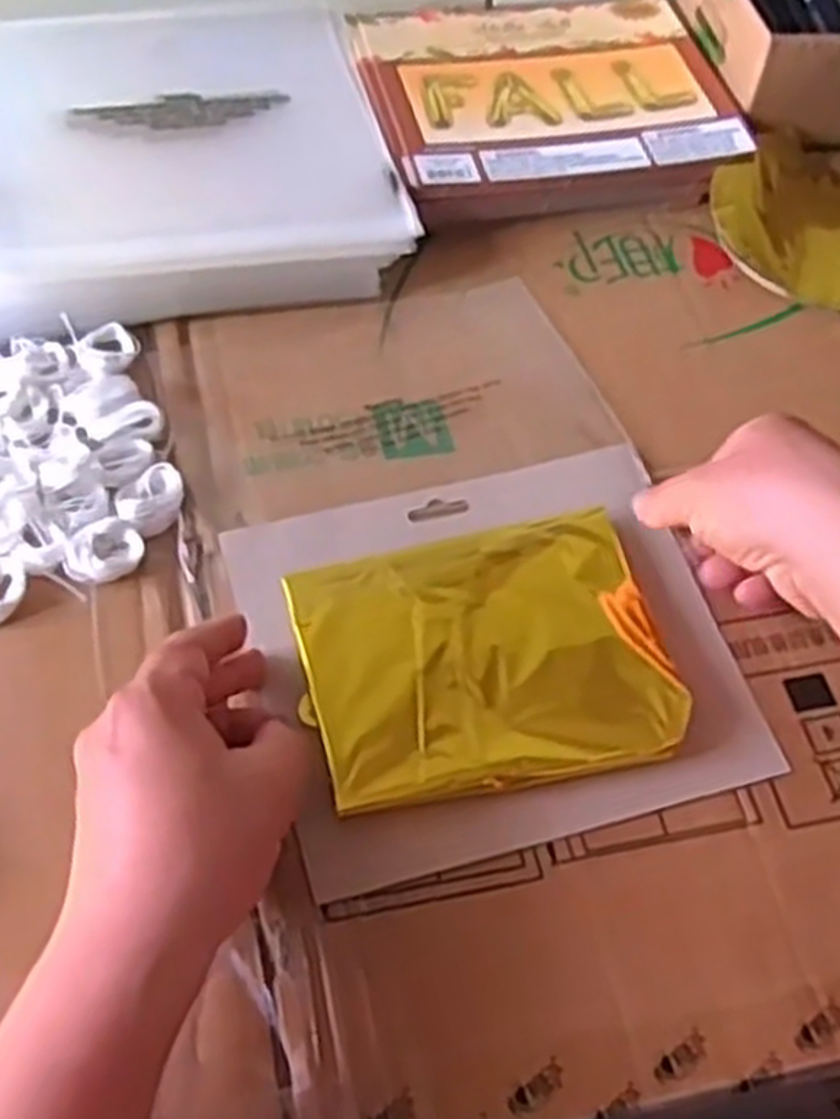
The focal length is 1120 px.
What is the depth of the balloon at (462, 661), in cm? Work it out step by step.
Opposite edges: (304, 700), (658, 630)
True size: about 14.4 cm
Size in pixels = sqrt((658 - 304)^2 + (700 - 630)^2) = 361 px
Distance = focal length * true size / size in pixels = 1120 * 14.4 / 361 = 44.7 cm
